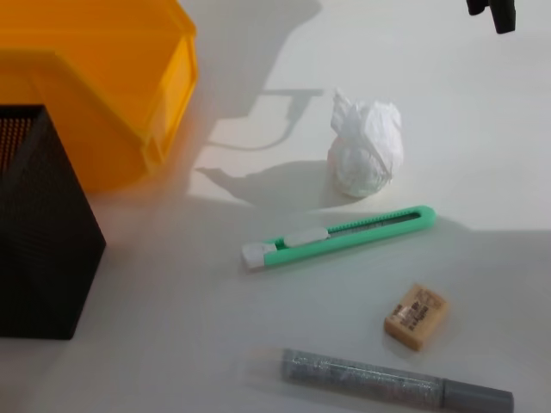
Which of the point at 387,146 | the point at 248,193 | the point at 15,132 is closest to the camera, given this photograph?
the point at 15,132

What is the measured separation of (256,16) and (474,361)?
412 millimetres

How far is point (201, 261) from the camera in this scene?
0.336 metres

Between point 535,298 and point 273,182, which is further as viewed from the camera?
point 273,182

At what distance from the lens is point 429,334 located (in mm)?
278

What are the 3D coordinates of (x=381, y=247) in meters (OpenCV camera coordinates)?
(0.071, 0.024, 0.335)

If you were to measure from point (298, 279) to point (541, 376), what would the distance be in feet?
0.456

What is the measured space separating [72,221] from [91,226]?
2.6 cm

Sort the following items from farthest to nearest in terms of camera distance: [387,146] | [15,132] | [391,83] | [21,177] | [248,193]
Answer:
[391,83] > [248,193] > [387,146] > [15,132] > [21,177]

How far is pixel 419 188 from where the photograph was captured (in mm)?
369

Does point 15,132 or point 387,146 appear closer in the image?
point 15,132

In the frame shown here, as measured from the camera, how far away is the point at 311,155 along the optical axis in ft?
1.310

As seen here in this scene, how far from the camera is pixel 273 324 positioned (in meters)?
0.301

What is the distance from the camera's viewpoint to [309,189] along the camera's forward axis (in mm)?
374

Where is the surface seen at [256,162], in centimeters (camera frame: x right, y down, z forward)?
(-1.0, -3.6, 39.7)

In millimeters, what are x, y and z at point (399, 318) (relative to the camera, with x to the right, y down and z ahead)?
(70, 59, 284)

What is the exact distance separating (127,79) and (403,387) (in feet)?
1.055

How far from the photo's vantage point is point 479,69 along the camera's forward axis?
46.4cm

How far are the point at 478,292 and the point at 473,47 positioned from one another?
276 mm

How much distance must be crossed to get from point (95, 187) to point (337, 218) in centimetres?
17.1

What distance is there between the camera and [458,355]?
0.282 metres

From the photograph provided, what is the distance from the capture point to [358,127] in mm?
327
